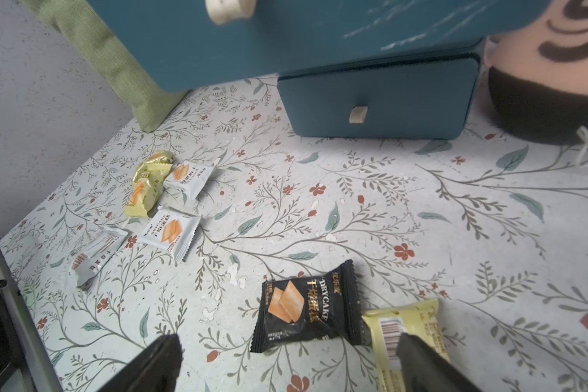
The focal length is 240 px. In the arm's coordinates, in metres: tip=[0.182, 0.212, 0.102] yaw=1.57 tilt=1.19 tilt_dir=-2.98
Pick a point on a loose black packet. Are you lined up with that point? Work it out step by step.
Loose black packet: pixel (305, 308)
Going straight down, the gripper lands at: (340, 384)
Gap right in the image ≈ -0.016 m
Gap up in the image ≈ 0.043 m
Image right, in the arm's axes = (cos(yaw), sin(yaw)) = (cos(1.57), sin(1.57)) = (0.001, 1.000)
Image up, in the arm's axes = (-sin(yaw), cos(yaw)) = (-1.000, 0.001)
Move = gap right · image right + gap up · image up = -0.016 · (0.001, 1.000) + 0.043 · (-1.000, 0.001) = (-0.043, -0.016) m
New position = tip + move = (0.182, 0.212) + (-0.043, -0.016) = (0.139, 0.196) m
Distance to move = √((-0.043)² + (-0.016)²) = 0.046 m
Lined up (within 0.02 m)? 0.046 ≥ 0.02, so no
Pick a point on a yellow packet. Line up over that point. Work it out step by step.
Yellow packet: pixel (421, 319)
Going straight down, the gripper lands at: (340, 384)
Gap right in the image ≈ 0.059 m
Gap up in the image ≈ 0.029 m
Image right, in the arm's axes = (cos(yaw), sin(yaw)) = (cos(1.57), sin(1.57)) = (0.001, 1.000)
Image up, in the arm's axes = (-sin(yaw), cos(yaw)) = (-1.000, 0.001)
Move = gap right · image right + gap up · image up = 0.059 · (0.001, 1.000) + 0.029 · (-1.000, 0.001) = (-0.029, 0.059) m
New position = tip + move = (0.182, 0.212) + (-0.029, 0.059) = (0.153, 0.271) m
Distance to move = √((-0.029)² + 0.059²) = 0.066 m
Lined up to begin with (within 0.02 m)? 0.066 ≥ 0.02, so no
